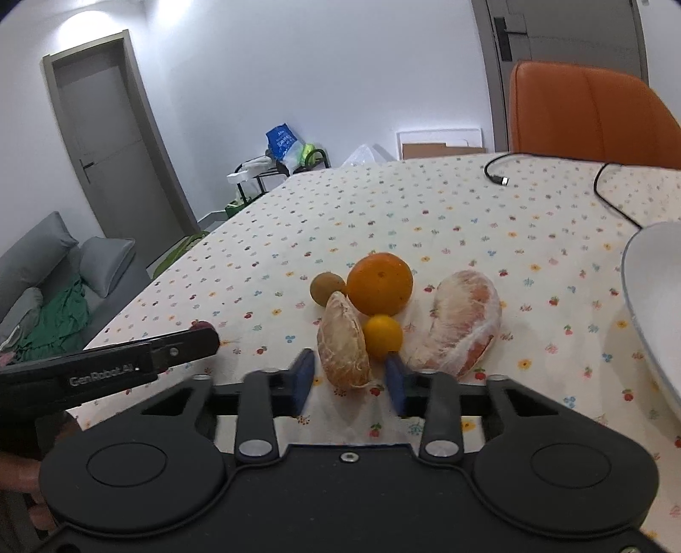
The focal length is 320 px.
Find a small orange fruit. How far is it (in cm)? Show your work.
Pixel: (379, 286)
Edges: (346, 284), (413, 284)
Span in pixels = 413 - 346 = 67 px
Physical span ≈ 4.2 cm
Depth = focal length · physical span / span in pixels = 320 · 4.2 / 67 = 20.1 cm
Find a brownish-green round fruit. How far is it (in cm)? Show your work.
Pixel: (327, 283)
Edges: (311, 297), (341, 278)
Span in pixels = √((341 - 311)² + (297 - 278)²) = 36 px
Physical span ≈ 2.6 cm
Depth = focal length · physical span / span in pixels = 320 · 2.6 / 36 = 23.1 cm
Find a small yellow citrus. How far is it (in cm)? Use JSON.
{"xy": [381, 331], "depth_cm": 17.4}
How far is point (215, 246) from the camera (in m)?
0.380
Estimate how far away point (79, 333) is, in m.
1.096
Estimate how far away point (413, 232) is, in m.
0.290
